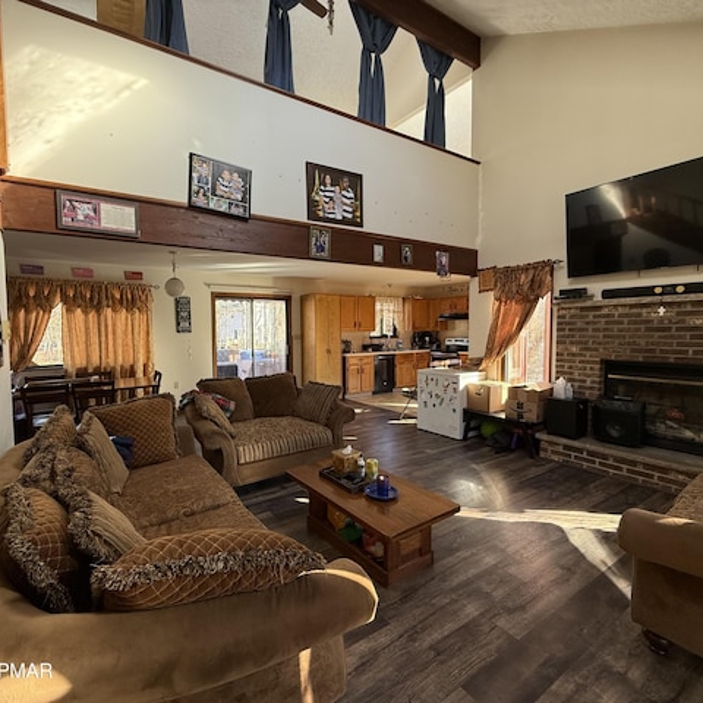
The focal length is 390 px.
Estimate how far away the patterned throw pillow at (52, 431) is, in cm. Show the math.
Endpoints: (71, 410), (26, 465)
Physical size: about 36.8 cm
Size in pixels = sqrt((71 - 26)^2 + (465 - 410)^2) = 71 px
Depth = focal length * physical size / size in pixels = 390 * 36.8 / 71 = 202.1 cm
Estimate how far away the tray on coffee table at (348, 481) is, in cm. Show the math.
Endpoints: (319, 473), (369, 484)
Physical size: about 33.1 cm
Size in pixels = sqrt((369 - 319)^2 + (484 - 473)^2) = 51 px
Depth = focal length * physical size / size in pixels = 390 * 33.1 / 51 = 253.1 cm
